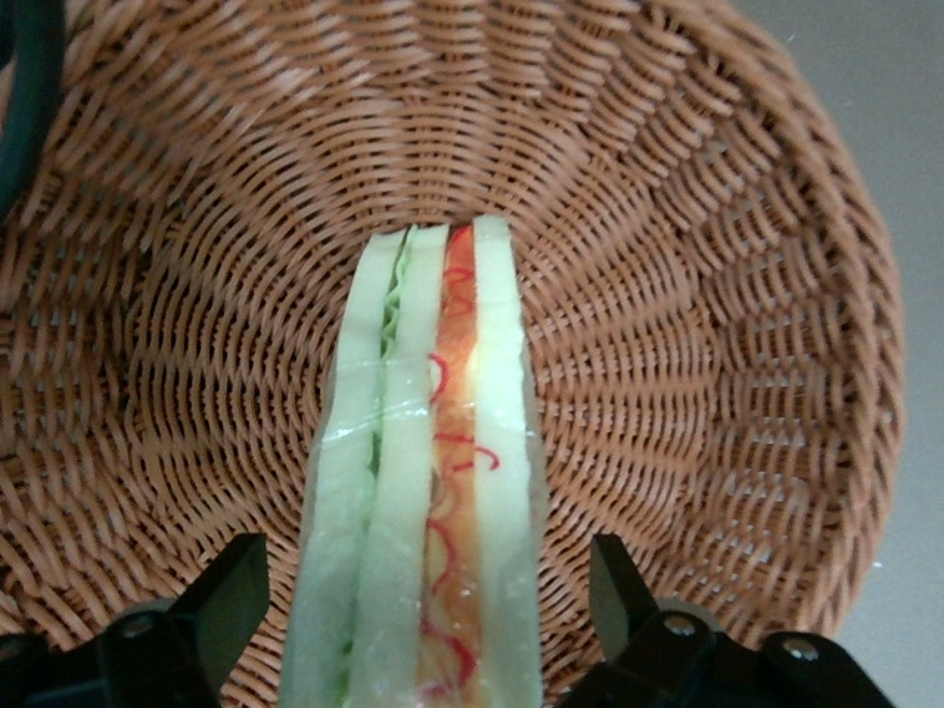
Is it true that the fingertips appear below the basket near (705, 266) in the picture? yes
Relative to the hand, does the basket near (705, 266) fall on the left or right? right
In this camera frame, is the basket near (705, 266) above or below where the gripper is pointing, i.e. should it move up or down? up
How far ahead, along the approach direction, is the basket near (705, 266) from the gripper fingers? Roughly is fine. 54 millimetres
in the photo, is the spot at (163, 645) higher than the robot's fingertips no
